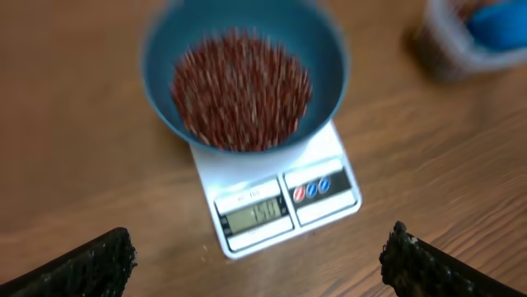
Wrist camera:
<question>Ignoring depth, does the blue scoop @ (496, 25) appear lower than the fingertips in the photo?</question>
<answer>No.</answer>
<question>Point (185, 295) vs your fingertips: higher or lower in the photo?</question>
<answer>Lower.</answer>
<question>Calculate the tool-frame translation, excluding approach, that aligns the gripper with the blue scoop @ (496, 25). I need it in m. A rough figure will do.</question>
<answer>Right: 0.26 metres, then up: 0.07 metres.</answer>
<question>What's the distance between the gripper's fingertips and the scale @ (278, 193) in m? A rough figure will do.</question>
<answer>0.18 metres.</answer>
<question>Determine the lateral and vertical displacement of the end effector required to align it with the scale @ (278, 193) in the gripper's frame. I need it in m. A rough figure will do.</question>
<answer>Right: 0.01 metres, then down: 0.09 metres.</answer>
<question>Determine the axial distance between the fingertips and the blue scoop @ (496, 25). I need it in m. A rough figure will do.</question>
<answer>0.26 metres.</answer>
